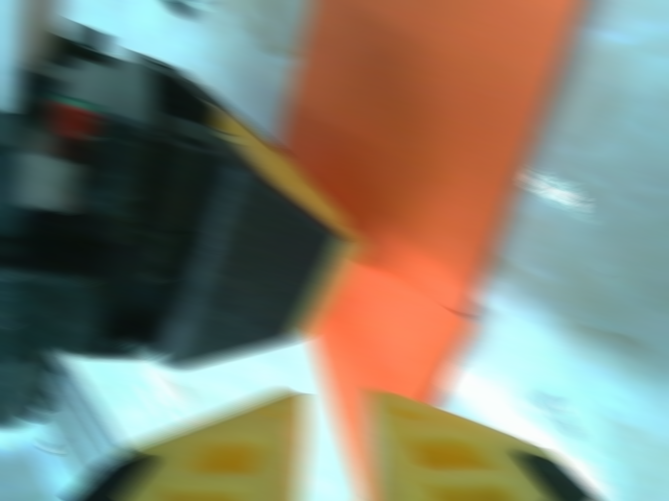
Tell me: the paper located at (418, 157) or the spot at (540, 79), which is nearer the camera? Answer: The spot at (540, 79).
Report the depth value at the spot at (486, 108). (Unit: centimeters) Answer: 12.1 centimetres.
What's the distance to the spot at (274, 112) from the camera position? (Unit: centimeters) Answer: 16.7 centimetres.
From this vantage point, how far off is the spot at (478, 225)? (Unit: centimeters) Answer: 12.6 centimetres.
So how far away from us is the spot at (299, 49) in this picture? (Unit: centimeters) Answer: 15.6 centimetres.
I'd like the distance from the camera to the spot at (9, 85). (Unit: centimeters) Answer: 7.5 centimetres.
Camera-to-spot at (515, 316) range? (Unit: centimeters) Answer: 12.4 centimetres.
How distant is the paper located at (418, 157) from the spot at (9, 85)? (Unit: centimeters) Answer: 10.6 centimetres.
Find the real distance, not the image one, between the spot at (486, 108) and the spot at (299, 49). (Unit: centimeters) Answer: 7.7 centimetres.
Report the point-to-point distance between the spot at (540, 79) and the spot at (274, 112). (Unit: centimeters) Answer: 9.9 centimetres.
